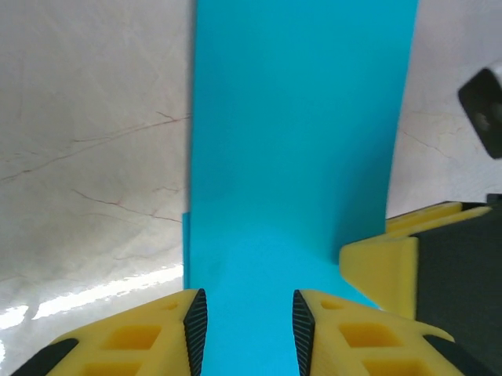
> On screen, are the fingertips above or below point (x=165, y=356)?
Above.
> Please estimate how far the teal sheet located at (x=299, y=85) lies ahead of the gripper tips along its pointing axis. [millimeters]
82 mm.
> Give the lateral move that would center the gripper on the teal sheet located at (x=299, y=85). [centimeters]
Right: 2.4 cm.
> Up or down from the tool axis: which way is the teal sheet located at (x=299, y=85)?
Up.
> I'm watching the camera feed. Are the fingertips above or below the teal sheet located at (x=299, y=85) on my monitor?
Below.
